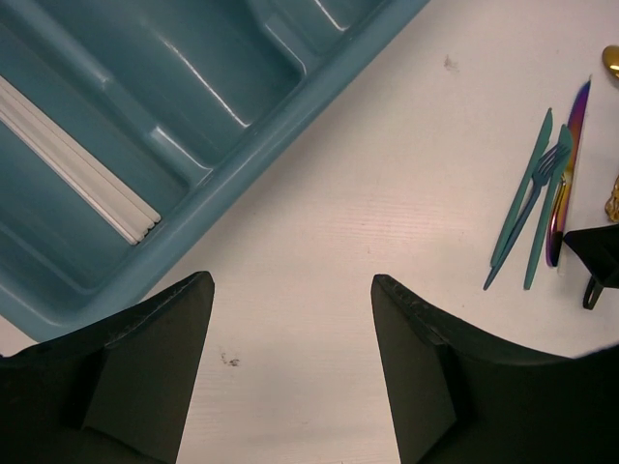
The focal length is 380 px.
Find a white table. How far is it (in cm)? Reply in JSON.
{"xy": [319, 222], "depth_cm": 34.4}
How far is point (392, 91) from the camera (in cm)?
36.3
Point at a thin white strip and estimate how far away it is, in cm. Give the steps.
Pixel: (82, 169)
Edge pixels: (58, 173), (81, 146)
Span in the image = √((81 - 58)² + (173 - 146)²) = 35 px
Physical span ≈ 2.7 cm
Distance = focal length × physical span / span in the image = 380 × 2.7 / 35 = 29.3 cm
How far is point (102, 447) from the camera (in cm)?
7.4
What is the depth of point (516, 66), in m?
0.399
